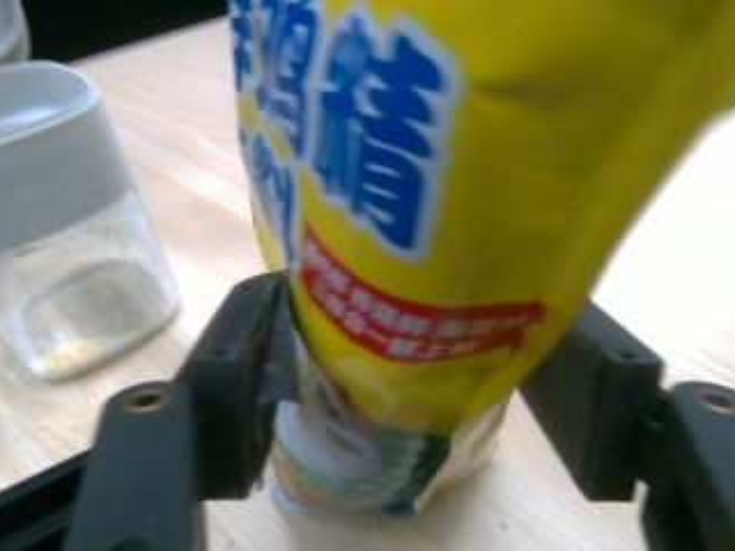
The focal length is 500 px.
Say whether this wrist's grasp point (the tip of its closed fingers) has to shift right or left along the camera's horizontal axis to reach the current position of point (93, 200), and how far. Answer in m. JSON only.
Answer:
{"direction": "left", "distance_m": 0.103}

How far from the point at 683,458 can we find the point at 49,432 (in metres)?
0.210

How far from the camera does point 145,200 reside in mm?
312

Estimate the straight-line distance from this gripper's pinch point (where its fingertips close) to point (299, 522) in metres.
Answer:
0.092

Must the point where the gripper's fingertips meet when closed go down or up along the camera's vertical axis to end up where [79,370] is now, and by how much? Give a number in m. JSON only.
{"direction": "down", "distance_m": 0.034}

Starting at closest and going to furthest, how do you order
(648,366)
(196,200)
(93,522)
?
1. (93,522)
2. (648,366)
3. (196,200)

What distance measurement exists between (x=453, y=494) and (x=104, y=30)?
80.2 cm

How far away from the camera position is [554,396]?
0.086m

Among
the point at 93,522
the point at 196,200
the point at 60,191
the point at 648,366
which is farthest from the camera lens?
the point at 196,200

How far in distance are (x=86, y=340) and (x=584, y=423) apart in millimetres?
202

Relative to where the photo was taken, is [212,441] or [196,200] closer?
[212,441]

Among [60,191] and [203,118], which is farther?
[203,118]

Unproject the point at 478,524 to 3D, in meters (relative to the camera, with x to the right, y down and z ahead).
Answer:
(0.035, 0.079, 0.158)

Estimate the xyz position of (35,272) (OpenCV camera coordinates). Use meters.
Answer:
(-0.120, -0.001, 0.176)

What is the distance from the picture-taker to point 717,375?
0.643 feet

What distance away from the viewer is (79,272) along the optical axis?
18.9 cm

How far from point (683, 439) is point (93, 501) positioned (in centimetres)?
6.9

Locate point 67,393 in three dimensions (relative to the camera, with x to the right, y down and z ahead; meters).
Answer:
(-0.124, 0.049, 0.202)

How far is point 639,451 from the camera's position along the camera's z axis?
74 millimetres

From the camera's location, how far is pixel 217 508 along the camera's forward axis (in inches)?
6.48

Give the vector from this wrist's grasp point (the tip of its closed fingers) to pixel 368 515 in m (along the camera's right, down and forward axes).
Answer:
(-0.005, 0.071, 0.048)

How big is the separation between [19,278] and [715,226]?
1.055ft

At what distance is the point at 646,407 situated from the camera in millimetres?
73

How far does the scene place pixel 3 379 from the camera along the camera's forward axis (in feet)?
0.688

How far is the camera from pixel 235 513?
164mm
